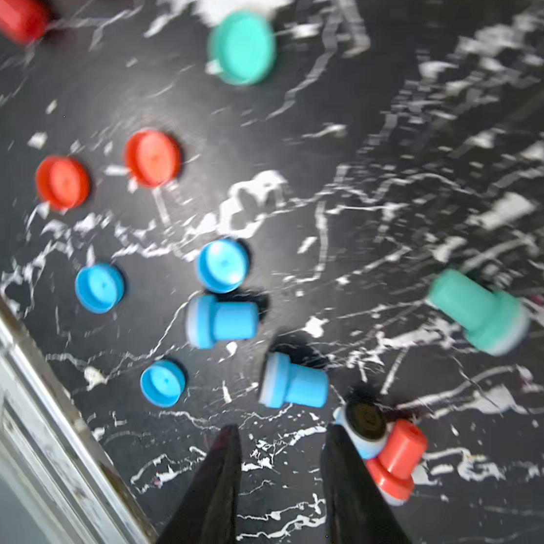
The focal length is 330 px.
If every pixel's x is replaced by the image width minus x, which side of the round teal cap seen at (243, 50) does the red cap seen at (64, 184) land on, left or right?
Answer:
Right
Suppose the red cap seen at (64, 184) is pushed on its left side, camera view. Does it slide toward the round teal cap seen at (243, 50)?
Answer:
Yes
